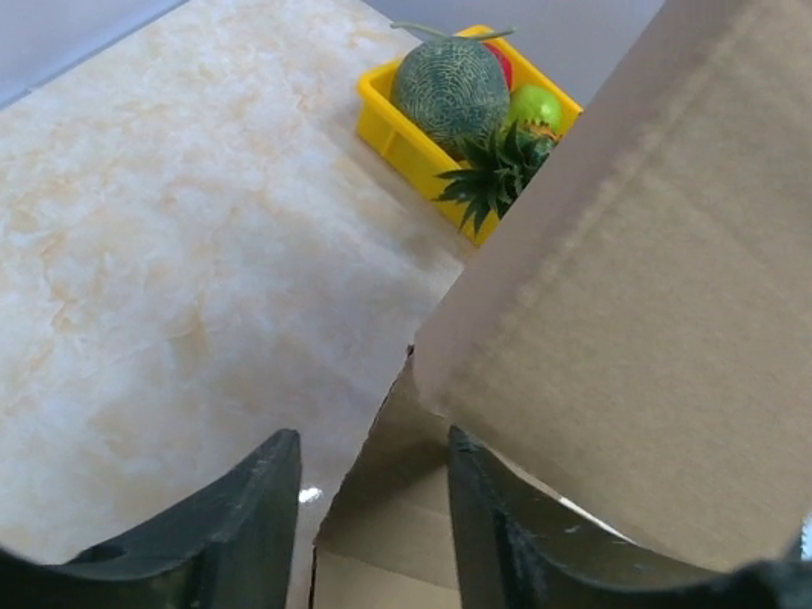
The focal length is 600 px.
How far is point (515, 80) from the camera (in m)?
0.712
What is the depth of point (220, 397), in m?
0.454
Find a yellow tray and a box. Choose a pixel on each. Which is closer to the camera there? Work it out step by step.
Yellow tray: pixel (385, 128), depth ~ 60.3 cm
Box: pixel (640, 339), depth ~ 14.5 cm
Comparison: 14.5 < 60.3
Closer to the camera: box
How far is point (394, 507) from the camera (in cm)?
17.2
